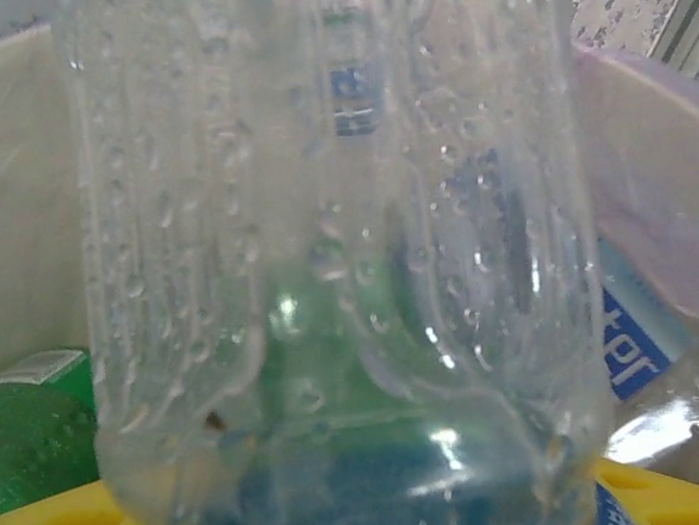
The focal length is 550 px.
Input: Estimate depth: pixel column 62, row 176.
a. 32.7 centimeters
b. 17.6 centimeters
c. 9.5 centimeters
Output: b. 17.6 centimeters
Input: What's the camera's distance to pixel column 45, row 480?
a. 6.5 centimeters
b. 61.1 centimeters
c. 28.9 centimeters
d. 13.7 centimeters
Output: d. 13.7 centimeters
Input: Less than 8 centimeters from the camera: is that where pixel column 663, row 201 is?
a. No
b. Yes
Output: a. No
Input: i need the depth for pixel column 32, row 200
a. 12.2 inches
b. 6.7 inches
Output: b. 6.7 inches
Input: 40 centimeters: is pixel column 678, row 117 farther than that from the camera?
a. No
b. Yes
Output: a. No
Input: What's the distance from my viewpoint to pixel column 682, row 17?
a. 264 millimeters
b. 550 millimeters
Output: b. 550 millimeters
